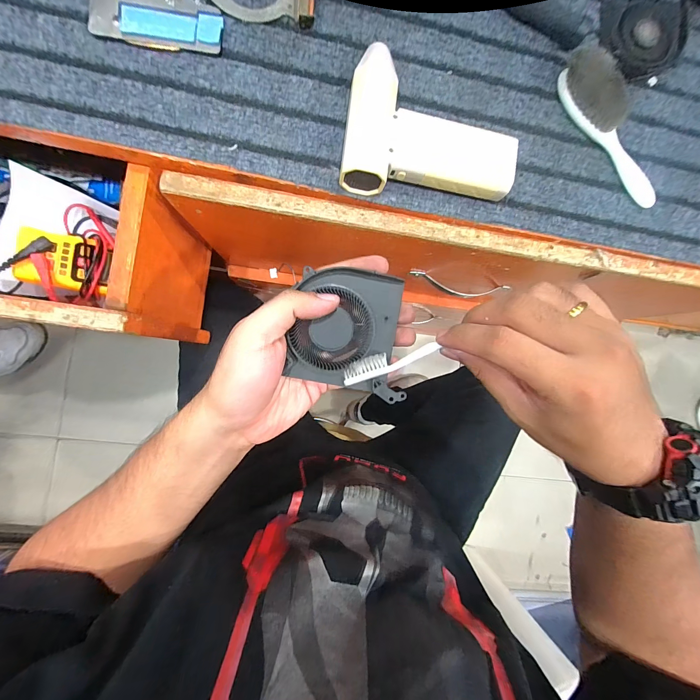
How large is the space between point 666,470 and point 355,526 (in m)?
0.23

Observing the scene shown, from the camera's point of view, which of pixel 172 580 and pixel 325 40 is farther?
pixel 325 40

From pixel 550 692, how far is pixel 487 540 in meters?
1.00

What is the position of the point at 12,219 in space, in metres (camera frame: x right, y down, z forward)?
(-0.355, -0.137, 0.326)

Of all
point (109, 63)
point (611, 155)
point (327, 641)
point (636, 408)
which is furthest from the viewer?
point (611, 155)

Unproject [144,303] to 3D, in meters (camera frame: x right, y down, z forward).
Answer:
(-0.189, -0.043, 0.285)

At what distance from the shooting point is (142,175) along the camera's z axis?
0.27m

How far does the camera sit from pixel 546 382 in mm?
158

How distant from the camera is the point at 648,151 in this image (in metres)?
0.30

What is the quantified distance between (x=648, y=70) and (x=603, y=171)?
105mm

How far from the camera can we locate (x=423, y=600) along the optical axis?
241 mm

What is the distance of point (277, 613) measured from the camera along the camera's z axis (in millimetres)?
194

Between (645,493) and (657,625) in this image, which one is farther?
(657,625)

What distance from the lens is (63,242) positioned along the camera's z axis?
31.7 cm

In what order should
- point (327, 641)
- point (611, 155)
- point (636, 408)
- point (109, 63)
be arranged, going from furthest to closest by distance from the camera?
point (611, 155) > point (109, 63) > point (327, 641) > point (636, 408)

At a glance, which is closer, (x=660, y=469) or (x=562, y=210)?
(x=660, y=469)

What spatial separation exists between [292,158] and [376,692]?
1.205 feet

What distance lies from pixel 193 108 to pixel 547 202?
314 millimetres

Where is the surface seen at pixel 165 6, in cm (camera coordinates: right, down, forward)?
(-14.3, -26.7, 24.0)

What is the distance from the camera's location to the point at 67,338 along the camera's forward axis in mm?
926

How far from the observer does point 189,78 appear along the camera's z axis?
0.25 metres

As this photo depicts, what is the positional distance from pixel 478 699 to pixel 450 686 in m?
0.02

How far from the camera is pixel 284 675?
180 mm
